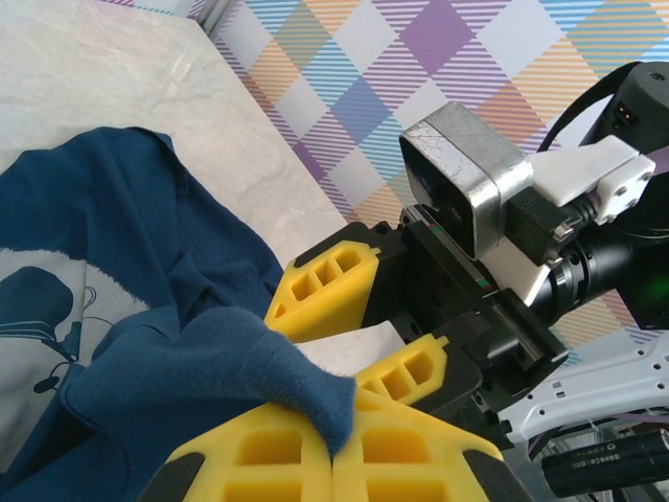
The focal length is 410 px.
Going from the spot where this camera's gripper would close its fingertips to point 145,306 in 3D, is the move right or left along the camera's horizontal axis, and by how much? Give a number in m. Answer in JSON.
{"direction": "left", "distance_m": 0.166}

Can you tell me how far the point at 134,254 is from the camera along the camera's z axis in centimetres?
39.0

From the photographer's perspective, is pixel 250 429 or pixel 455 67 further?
pixel 455 67

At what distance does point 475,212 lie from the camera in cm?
13.2

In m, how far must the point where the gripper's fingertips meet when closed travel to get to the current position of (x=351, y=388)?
0.015

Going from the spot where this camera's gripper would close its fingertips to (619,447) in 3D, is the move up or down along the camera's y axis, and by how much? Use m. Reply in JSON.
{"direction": "down", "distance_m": 0.289}

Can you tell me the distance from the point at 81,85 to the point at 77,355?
0.350 metres

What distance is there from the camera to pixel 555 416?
0.426 m

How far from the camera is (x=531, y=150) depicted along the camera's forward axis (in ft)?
2.118

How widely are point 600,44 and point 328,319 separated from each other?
619mm

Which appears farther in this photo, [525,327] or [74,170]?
[74,170]

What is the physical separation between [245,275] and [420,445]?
42.2 centimetres

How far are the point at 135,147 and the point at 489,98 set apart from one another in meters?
0.527

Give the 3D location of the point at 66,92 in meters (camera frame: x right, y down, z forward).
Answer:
(-0.304, -0.185, 0.470)

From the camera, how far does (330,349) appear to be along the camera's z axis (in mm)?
543

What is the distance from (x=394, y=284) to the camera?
8.04 inches

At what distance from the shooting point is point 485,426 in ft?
1.448

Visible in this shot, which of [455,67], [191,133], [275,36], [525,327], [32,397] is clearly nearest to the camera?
[525,327]

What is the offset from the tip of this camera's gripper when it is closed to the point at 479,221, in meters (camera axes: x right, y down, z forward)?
(0.050, -0.046, 0.044)

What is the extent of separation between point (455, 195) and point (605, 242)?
0.357 ft

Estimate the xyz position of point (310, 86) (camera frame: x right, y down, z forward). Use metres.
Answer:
(-0.033, -0.315, 0.776)

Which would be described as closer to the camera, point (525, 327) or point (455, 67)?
point (525, 327)

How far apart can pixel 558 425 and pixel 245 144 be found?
566mm

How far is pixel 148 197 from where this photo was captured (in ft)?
1.452

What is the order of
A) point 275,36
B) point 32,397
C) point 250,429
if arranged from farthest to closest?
point 275,36
point 32,397
point 250,429

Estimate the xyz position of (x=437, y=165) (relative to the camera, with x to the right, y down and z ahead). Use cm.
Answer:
(3.6, -2.9, 13.7)

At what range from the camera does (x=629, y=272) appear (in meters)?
0.214
